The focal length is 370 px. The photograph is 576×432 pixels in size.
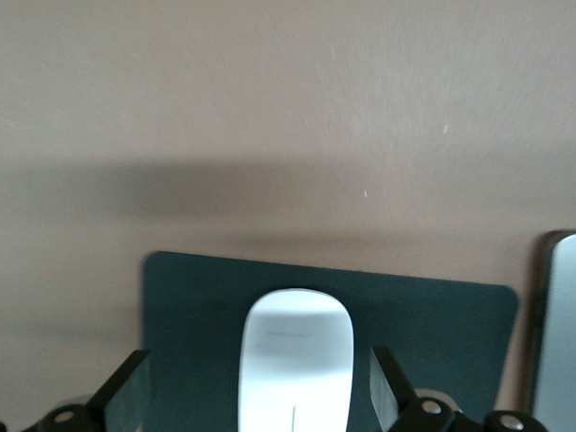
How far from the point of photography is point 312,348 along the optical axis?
18.9 centimetres

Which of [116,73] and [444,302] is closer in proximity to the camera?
[116,73]

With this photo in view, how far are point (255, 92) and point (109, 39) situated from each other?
0.238 ft

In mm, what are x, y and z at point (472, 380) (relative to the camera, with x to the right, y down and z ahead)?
(104, 93, 206)

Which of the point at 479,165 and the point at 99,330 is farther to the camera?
the point at 99,330

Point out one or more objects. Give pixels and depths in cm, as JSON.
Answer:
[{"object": "mouse", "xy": [295, 369], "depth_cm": 19.1}]

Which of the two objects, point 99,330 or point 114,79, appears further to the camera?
point 99,330

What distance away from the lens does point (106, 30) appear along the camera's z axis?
170 mm

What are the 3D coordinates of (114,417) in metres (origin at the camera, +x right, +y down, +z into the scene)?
(-0.056, 0.065, 0.116)

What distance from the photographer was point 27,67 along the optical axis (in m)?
0.175

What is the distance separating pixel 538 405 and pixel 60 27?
1.033 feet

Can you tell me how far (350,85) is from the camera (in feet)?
0.566

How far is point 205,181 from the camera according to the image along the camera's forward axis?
185mm

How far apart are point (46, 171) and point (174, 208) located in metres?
0.068

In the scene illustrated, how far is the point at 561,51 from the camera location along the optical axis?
167mm

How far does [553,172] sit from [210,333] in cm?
19.6

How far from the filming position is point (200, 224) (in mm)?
190

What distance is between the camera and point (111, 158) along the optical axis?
0.184m
